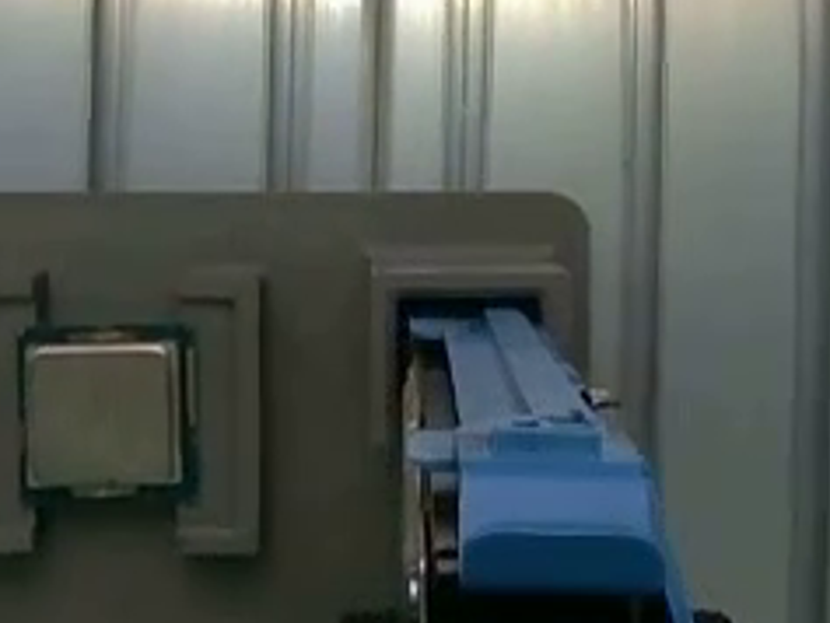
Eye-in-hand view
The span of the small square chip from edge to edge is 33 mm.
Looking through the camera, the small square chip is about 288 mm away.
